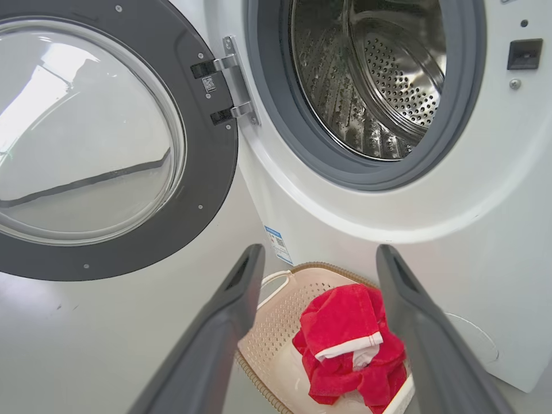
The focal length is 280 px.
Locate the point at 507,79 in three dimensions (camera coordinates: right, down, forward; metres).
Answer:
(0.196, -0.109, 0.212)

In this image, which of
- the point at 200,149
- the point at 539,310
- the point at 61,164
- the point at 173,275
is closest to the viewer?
the point at 539,310

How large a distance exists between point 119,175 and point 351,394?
49.2 cm

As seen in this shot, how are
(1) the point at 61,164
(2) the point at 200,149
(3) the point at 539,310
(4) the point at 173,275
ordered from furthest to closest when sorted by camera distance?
(4) the point at 173,275 → (2) the point at 200,149 → (1) the point at 61,164 → (3) the point at 539,310

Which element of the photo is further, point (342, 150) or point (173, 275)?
point (173, 275)

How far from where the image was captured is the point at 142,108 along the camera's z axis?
0.434 metres

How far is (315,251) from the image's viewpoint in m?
0.593

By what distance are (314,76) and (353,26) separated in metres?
0.178

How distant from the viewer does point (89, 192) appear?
1.487ft

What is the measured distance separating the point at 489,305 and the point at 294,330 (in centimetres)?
36.4

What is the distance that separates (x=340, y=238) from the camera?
1.614 feet

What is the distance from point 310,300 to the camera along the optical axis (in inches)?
22.58

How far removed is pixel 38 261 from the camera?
46.5 centimetres

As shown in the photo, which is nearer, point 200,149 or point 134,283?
point 200,149

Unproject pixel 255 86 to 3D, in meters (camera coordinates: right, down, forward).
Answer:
(-0.033, -0.201, 0.476)

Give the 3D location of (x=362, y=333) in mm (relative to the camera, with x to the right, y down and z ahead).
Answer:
(123, 181, 388)

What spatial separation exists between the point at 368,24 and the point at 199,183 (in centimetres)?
49.0

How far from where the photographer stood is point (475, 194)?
281mm

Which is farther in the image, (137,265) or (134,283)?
(134,283)

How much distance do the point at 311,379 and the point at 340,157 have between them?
14.12 inches

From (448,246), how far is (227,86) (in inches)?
16.46

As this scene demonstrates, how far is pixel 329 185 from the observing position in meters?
0.473

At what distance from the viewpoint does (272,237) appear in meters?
0.735
